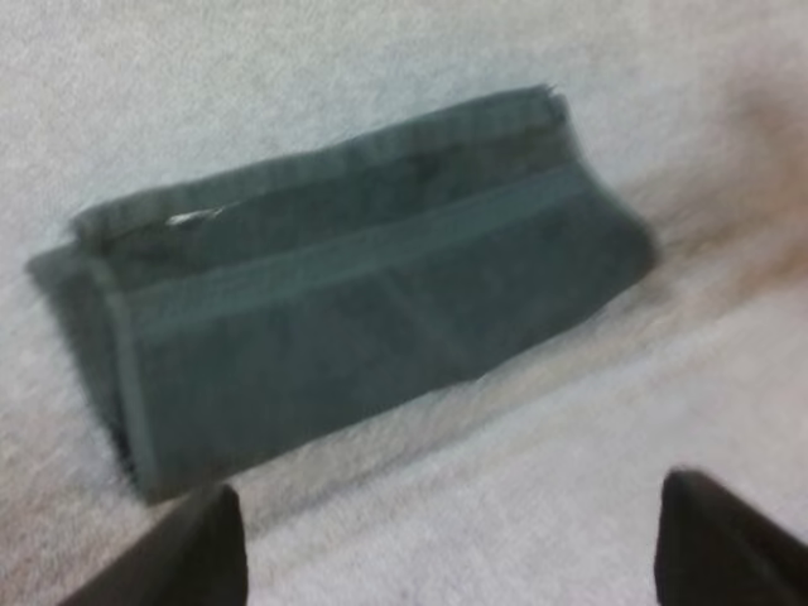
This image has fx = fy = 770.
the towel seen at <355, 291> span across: 13.5 centimeters
